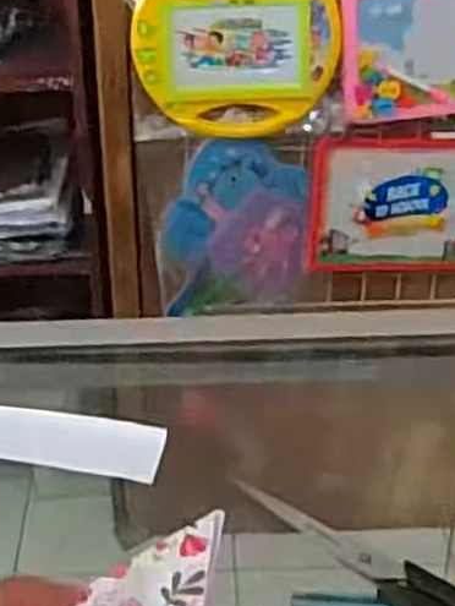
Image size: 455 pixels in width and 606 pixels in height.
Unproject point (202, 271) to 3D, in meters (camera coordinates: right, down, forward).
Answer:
(-0.040, -0.052, 1.425)

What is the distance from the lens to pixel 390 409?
1.673 m

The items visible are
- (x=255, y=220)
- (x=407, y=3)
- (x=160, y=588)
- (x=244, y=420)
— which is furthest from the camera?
(x=244, y=420)

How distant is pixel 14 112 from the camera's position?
1.455m

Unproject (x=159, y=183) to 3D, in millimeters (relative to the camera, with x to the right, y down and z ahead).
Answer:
(-104, -183, 1342)

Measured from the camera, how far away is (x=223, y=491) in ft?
4.974

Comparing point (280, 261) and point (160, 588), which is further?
point (280, 261)

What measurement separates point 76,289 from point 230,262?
25.9cm

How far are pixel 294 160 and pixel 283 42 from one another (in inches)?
7.72

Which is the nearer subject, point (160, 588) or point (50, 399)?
point (160, 588)

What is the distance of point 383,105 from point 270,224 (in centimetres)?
25.7

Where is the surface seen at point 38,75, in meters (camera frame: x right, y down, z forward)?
(-0.294, -0.352, 1.339)

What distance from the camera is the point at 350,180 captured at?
1326 mm

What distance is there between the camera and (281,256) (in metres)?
1.408

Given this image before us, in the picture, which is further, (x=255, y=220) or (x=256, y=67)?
(x=255, y=220)

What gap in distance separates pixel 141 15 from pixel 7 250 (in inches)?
18.22

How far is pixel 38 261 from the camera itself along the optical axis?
1427 mm

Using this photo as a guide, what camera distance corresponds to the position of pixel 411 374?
5.348 ft

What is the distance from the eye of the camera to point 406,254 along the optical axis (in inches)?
55.49

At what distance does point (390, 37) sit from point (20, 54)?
55.9cm

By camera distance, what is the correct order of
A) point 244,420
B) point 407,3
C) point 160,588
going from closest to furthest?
point 160,588 → point 407,3 → point 244,420

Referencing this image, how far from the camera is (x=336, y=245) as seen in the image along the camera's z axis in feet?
4.563

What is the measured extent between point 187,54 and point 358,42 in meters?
0.236
